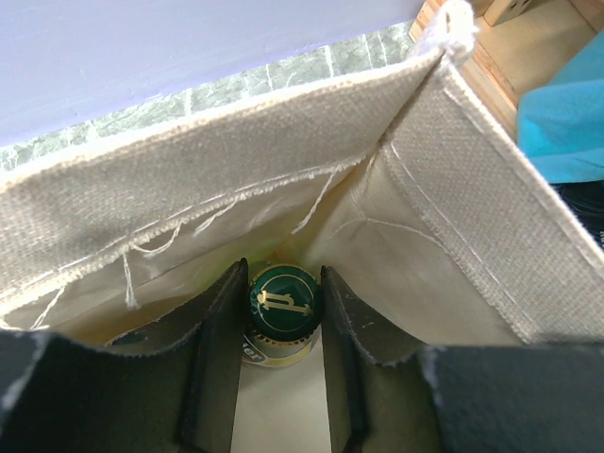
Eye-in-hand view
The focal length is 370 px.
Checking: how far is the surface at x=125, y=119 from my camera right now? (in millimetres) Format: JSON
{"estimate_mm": 330}
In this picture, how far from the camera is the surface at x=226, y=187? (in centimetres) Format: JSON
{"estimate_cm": 7.1}
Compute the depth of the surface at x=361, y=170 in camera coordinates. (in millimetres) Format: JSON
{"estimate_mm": 92}
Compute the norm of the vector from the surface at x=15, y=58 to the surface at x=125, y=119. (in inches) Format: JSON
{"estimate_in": 3.5}
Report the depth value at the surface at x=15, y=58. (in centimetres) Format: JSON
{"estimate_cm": 25.1}
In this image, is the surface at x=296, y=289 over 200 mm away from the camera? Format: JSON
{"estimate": false}
